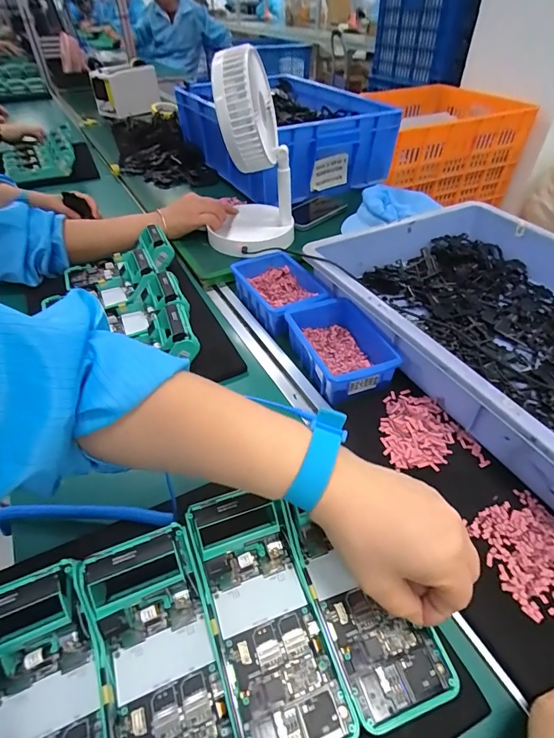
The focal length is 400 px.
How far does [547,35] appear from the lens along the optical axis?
1279 mm

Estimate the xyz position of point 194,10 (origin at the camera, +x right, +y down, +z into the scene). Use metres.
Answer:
(-0.425, -1.845, 2.051)

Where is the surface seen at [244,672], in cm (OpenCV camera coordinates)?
(-2.3, 21.2, 27.8)

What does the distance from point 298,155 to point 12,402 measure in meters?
0.721

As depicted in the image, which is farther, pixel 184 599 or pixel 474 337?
pixel 474 337

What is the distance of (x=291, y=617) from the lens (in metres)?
0.303

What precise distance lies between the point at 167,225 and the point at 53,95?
1439 millimetres

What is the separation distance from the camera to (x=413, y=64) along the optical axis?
53.90 inches

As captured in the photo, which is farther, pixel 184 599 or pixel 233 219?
pixel 233 219

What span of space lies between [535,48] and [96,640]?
6.159 feet

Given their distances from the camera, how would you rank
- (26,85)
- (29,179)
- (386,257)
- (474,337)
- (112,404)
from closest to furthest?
(112,404) < (474,337) < (386,257) < (29,179) < (26,85)

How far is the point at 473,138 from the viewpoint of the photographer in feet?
3.622

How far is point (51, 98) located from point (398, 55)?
4.500ft

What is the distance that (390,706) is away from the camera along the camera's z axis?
26.2 cm

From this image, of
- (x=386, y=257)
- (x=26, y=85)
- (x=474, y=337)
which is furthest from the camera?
(x=26, y=85)

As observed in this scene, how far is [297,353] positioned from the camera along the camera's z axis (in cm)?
53.8

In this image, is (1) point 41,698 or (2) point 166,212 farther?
(2) point 166,212

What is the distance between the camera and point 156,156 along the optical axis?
1.013 meters

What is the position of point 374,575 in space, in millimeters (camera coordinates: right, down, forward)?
(61, 129, 250)

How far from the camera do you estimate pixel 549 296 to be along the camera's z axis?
1.967ft

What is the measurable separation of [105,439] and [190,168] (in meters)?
0.885

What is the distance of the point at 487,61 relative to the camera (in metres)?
1.275

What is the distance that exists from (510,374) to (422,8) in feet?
4.473
